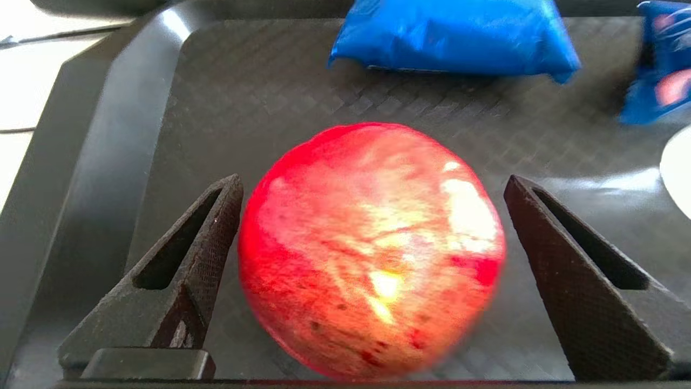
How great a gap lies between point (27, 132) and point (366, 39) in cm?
21.1

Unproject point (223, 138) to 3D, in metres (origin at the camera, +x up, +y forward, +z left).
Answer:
(0.030, 0.186, 0.065)

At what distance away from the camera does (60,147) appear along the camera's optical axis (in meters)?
0.15

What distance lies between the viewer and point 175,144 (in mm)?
187

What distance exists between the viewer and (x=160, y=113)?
0.19 meters

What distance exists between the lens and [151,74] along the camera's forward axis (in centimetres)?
19.2

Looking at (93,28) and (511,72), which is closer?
(511,72)

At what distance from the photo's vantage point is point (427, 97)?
18.6cm

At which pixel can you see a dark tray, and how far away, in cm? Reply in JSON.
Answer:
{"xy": [107, 161], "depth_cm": 16.2}

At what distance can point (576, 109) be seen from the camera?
0.18m

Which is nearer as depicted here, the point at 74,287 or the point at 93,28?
the point at 74,287

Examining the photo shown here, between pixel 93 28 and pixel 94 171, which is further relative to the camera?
pixel 93 28

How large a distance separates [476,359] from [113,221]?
0.17 m

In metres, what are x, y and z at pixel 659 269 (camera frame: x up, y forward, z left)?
(-0.031, 0.146, -0.132)

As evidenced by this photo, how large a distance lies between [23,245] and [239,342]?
0.302 feet

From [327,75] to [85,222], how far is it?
0.14 meters

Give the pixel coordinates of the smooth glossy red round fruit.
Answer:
(373,249)

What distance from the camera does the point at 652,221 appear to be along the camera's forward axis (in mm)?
154

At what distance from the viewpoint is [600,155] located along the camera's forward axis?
0.17 metres
